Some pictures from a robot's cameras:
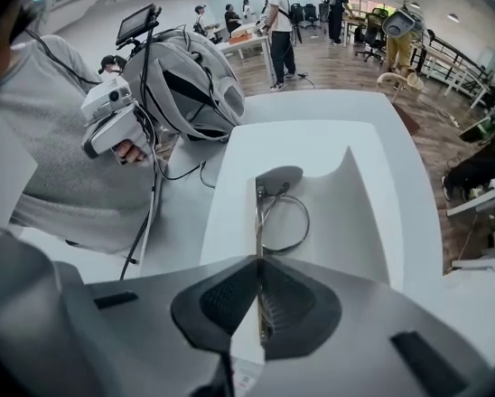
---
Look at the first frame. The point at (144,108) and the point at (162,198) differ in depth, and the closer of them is the point at (144,108).
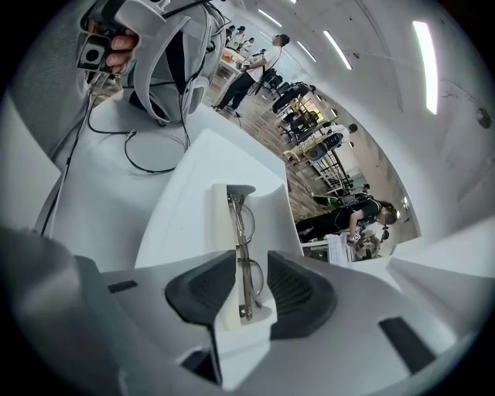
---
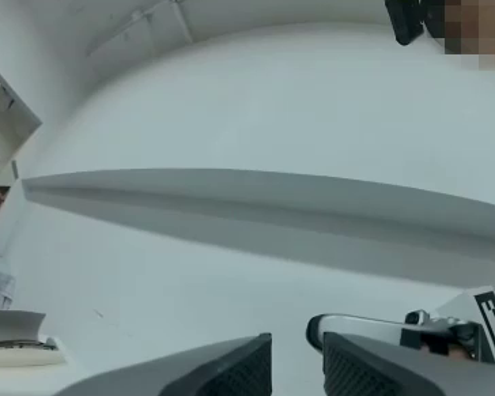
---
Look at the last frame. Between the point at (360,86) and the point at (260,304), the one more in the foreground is the point at (260,304).
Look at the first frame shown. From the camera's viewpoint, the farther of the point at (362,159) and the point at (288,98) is the point at (288,98).
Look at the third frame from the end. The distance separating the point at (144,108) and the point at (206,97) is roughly 21.0 cm.
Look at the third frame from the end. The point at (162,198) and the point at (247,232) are 50.5 cm apart.
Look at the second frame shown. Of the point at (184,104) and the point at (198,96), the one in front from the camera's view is the point at (184,104).
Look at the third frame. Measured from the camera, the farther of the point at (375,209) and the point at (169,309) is the point at (169,309).
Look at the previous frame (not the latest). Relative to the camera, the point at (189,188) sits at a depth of 12.2 cm.
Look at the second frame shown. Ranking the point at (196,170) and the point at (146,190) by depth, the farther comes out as the point at (146,190).
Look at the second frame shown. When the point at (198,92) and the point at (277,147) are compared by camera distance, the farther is the point at (277,147).
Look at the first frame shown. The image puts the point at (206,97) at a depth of 33.1 cm.
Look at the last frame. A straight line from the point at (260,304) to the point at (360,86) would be 75.4 cm long.
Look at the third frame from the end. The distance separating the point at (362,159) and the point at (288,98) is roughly 55.7 cm.
